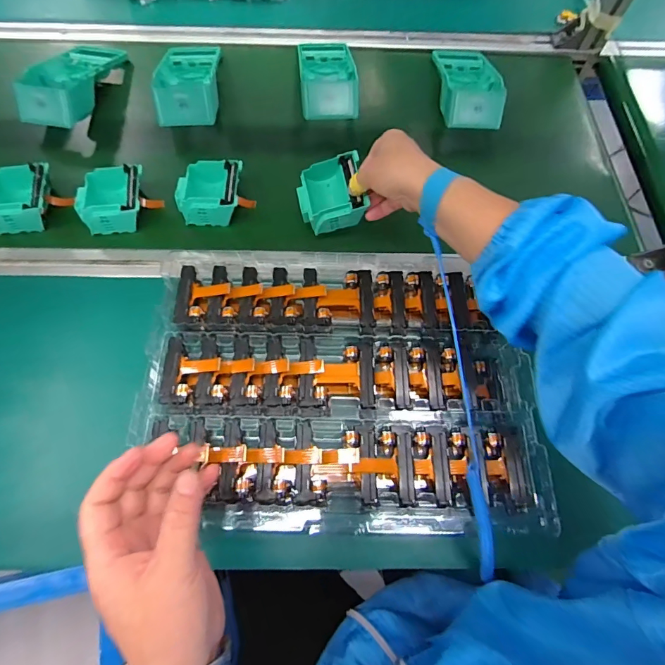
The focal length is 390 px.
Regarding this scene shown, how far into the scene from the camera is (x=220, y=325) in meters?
0.408

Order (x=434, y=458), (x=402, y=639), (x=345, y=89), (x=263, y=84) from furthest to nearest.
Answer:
(x=263, y=84), (x=345, y=89), (x=402, y=639), (x=434, y=458)

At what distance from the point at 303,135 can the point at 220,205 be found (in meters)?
0.219

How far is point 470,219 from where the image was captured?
1.090ft

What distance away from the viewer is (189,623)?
0.217 m

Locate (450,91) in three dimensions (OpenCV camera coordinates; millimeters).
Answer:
(171, -348, 571)

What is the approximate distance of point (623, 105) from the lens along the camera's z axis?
715 mm

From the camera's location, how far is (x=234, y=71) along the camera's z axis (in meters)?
0.640

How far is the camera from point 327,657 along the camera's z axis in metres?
0.438

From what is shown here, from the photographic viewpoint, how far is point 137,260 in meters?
0.483

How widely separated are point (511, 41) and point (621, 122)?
0.241 m

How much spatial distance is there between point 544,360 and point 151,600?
0.302 m

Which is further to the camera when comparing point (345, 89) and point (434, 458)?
point (345, 89)

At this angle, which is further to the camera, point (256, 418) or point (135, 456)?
point (256, 418)

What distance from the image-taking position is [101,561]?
0.225 metres

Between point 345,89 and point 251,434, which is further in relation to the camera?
point 345,89

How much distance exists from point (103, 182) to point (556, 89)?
2.398ft

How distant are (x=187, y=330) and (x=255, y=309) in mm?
73

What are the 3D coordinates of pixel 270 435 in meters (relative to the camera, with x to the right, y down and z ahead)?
(-0.057, 0.096, 0.366)

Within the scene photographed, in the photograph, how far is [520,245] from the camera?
11.29 inches

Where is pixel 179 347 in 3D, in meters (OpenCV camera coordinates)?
(-0.155, 0.015, 0.398)

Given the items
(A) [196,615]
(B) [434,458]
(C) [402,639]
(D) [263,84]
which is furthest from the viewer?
(D) [263,84]

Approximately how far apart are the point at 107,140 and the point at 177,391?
0.438 meters
